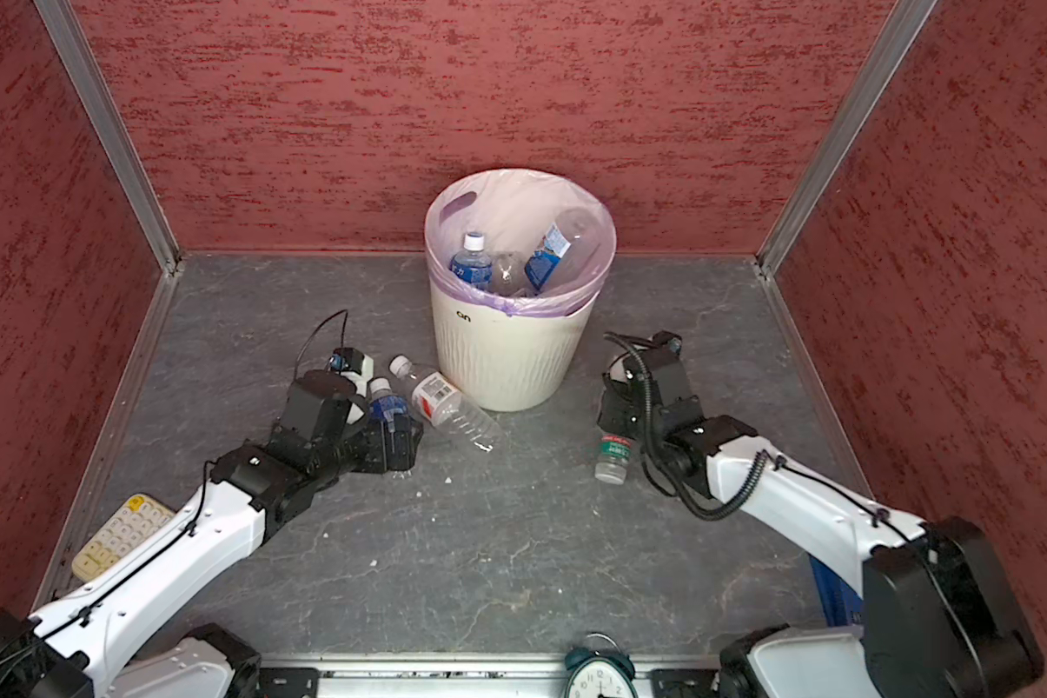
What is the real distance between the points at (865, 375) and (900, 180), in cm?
30.2
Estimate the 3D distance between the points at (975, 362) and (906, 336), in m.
0.124
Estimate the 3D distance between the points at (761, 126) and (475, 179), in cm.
50.3
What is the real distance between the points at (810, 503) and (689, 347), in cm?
59.8
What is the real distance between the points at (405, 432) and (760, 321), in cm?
76.5
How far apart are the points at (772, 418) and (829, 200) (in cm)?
40.0
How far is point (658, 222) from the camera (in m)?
1.202
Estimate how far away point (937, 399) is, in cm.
85.2
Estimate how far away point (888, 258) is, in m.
0.951
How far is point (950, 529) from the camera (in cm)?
45.7
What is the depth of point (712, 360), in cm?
109.3
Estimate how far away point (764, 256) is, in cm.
125.2
